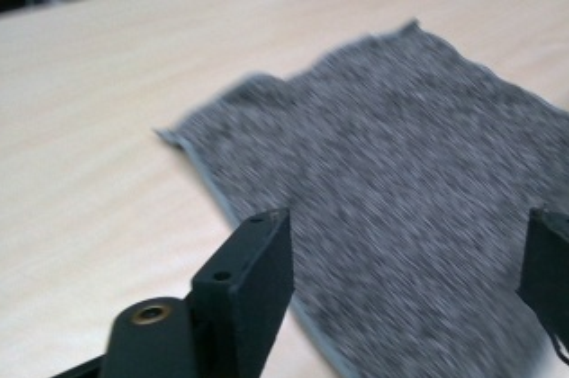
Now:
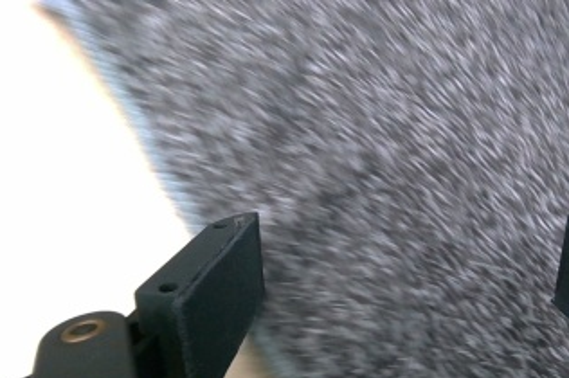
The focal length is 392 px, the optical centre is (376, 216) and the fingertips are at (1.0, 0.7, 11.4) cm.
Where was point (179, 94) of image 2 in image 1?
[240, 185]
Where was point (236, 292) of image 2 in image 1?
[274, 284]
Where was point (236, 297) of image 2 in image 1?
[274, 289]
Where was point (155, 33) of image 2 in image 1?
[226, 152]
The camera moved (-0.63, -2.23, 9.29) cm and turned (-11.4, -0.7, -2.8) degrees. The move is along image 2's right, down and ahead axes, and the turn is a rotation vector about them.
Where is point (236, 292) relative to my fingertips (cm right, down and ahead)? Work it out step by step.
Same point in image 1: (274, 284)
Lens distortion: small
Without the rotation = (274, 284) rotated by (11.4, 0.7, 2.8) degrees = (279, 200)
Disparity in y = 200 - 292 = -92 px
Pixels from centre = 200 - 216 = -16 px
Depth = (focal length * move down - pixels from centre * move ahead) / disparity = (392 * (-2.23) - (-16) * 9.29) / (-92) = (-874.16 - (-148.64)) / (-92) = -725.52 / (-92) = 7.9 cm
Right of the camera = (x - centre x) * depth / focal length = (236 - 376) * 7.9 / 392 = -2.8 cm
Down from the camera = (y - centre y) * depth / focal length = (292 - 216) * 7.9 / 392 = 1.5 cm
From the fingertips = (right, down, depth) - fingertips = (-2.8, 1.5, 7.9) - (1.0, 0.7, 11.4) = (-3.8, 0.8, -3.5) cm
Between the fingers? maybe
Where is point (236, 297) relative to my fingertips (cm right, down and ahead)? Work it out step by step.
Same point in image 1: (274, 289)
Lens distortion: small
Without the rotation = (274, 289) rotated by (11.4, 0.7, 2.8) degrees = (279, 205)
Disparity in y = 205 - 297 = -92 px
Pixels from centre = 205 - 216 = -11 px
Depth = (focal length * move down - pixels from centre * move ahead) / disparity = (392 * (-2.23) - (-11) * 9.29) / (-92) = (-874.16 - (-102.19)) / (-92) = -771.97 / (-92) = 8.4 cm
Right of the camera = (x - centre x) * depth / focal length = (236 - 376) * 8.4 / 392 = -3.0 cm
Down from the camera = (y - centre y) * depth / focal length = (297 - 216) * 8.4 / 392 = 1.7 cm
From the fingertips = (right, down, depth) - fingertips = (-3.0, 1.7, 8.4) - (1.0, 0.7, 11.4) = (-4.0, 1.0, -3.0) cm
Between the fingers? maybe
